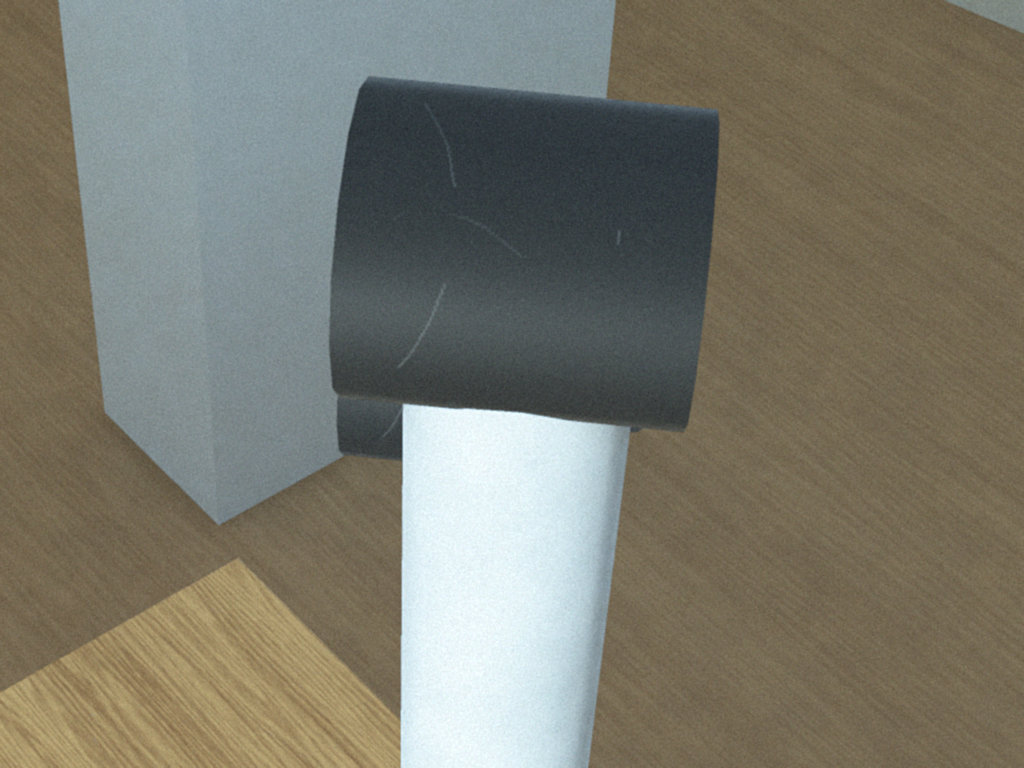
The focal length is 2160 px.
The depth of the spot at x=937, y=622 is 246.2 cm.
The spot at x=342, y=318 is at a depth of 40.9 cm.
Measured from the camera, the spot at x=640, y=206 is 40.3 cm away.
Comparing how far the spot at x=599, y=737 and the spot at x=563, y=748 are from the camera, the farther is the spot at x=599, y=737.
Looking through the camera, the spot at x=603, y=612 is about 51.0 cm away.
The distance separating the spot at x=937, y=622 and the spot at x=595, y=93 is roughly 72.9 cm.
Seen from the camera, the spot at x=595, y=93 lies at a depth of 253.6 cm.
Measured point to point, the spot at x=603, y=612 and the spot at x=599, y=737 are 184.1 cm apart.
